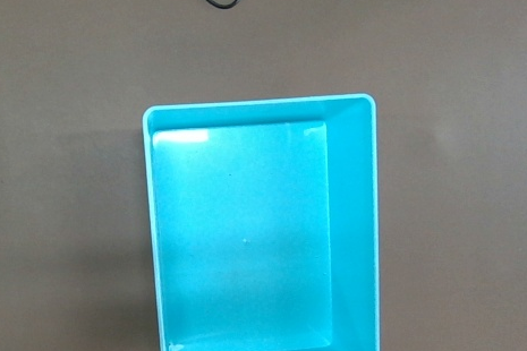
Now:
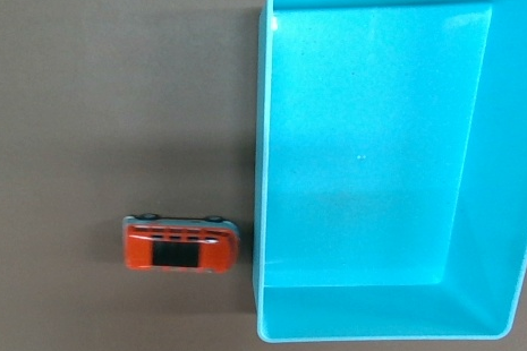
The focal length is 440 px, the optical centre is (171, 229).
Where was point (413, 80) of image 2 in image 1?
[277, 179]
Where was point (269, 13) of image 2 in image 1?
[145, 135]
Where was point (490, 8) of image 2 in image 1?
[324, 124]
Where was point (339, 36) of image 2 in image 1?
[214, 148]
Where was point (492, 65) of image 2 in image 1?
[332, 165]
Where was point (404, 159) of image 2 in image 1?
[280, 240]
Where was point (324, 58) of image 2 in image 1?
[205, 164]
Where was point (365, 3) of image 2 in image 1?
[229, 124]
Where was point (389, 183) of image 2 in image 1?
[272, 262]
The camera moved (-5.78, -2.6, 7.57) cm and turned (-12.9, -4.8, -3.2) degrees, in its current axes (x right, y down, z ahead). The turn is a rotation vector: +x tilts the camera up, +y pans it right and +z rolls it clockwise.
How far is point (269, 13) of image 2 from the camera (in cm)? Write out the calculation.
Same point in image 1: (145, 135)
Lens distortion: small
Without the rotation = (145, 135) rotated by (12.9, 4.8, 3.2) degrees = (190, 24)
Parallax in x = 190 - 269 = -79 px
Pixels from centre = 190 - 171 = 19 px
Depth = (focal length * move right - pixels from centre * move ahead) / parallax = (440 * (-5.78) - 19 * 7.57) / (-79) = (-2543.2 - 143.83) / (-79) = -2687.03 / (-79) = 34.0 cm
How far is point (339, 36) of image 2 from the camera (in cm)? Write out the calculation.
Same point in image 1: (214, 148)
Lens distortion: small
Without the rotation = (214, 148) rotated by (12.9, 4.8, 3.2) degrees = (264, 41)
Parallax in x = 264 - 339 = -75 px
Pixels from centre = 264 - 171 = 93 px
Depth = (focal length * move right - pixels from centre * move ahead) / parallax = (440 * (-5.78) - 93 * 7.57) / (-75) = (-2543.2 - 704.01) / (-75) = -3247.21 / (-75) = 43.3 cm
